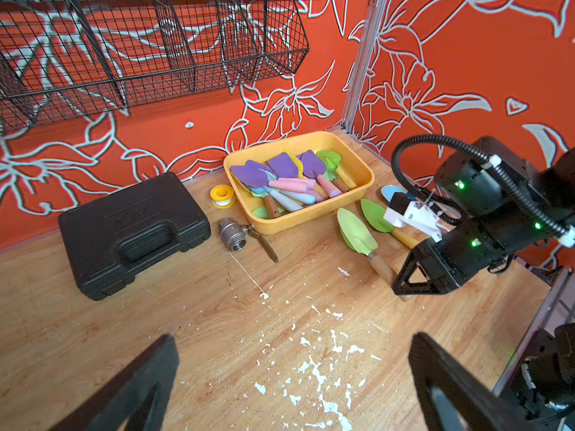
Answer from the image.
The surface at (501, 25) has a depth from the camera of 49.9 cm.
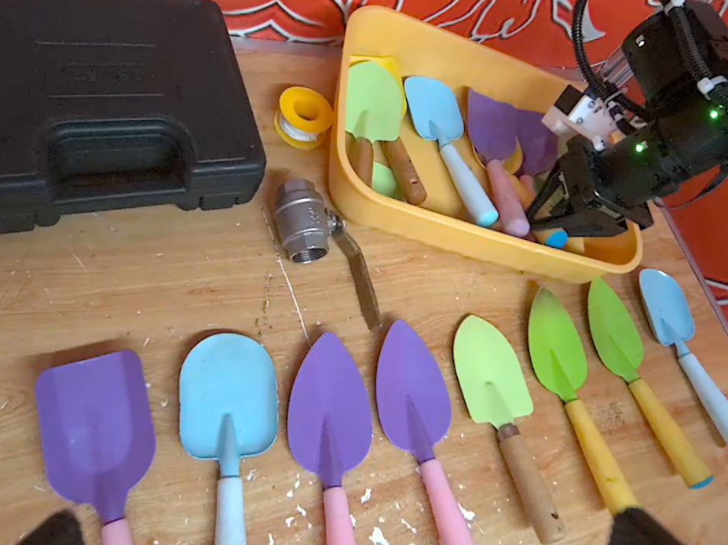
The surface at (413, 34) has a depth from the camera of 57.7 cm.
